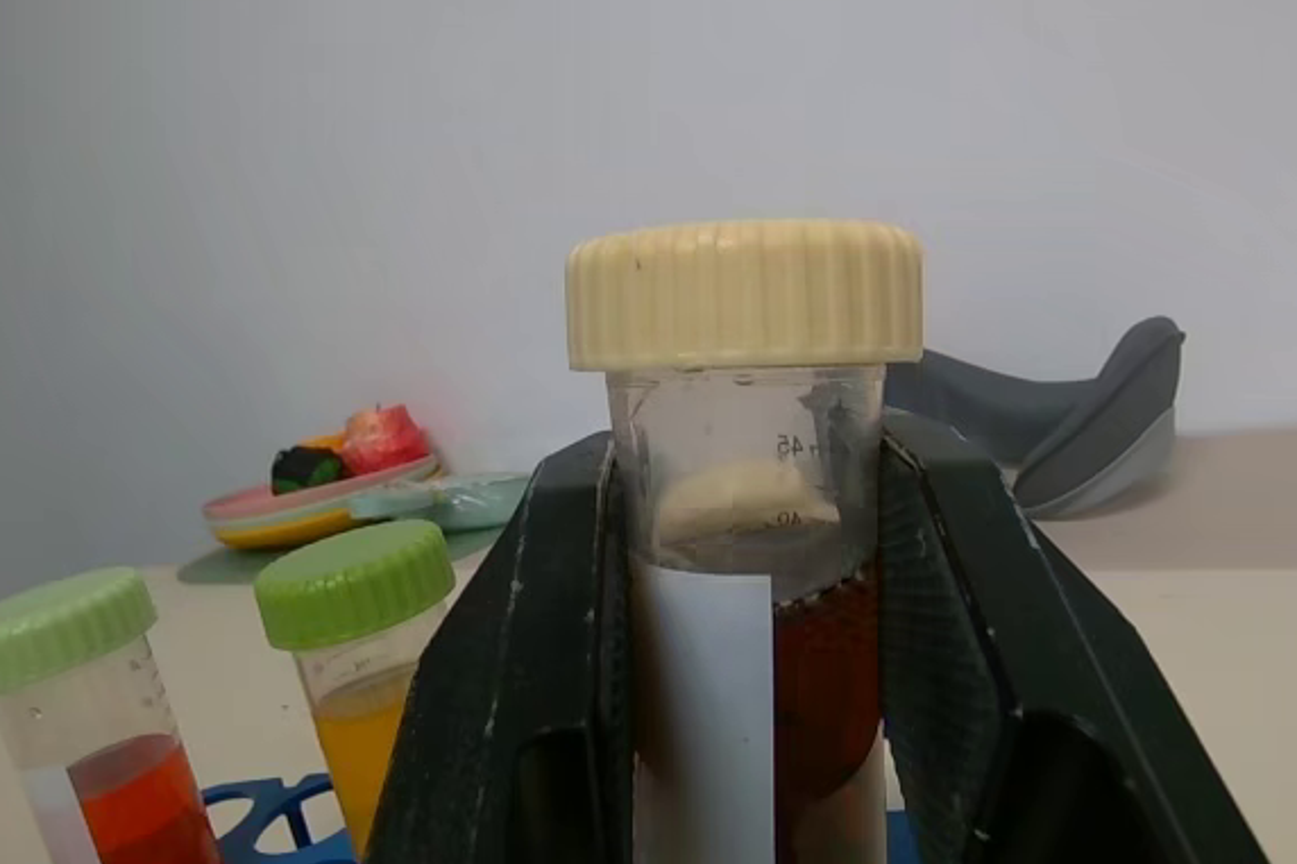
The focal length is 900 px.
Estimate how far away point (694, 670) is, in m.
0.08
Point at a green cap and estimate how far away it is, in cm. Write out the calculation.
Location: (359, 581)
Edge pixels: (262, 611), (447, 558)
Size in pixels = sqrt((447 - 262)^2 + (611 - 558)^2) = 192 px
Physical size: about 3.2 cm
Depth = focal length * physical size / size in pixels = 900 * 3.2 / 192 = 15.0 cm
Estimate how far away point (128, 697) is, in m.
0.17
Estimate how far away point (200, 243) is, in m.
0.86
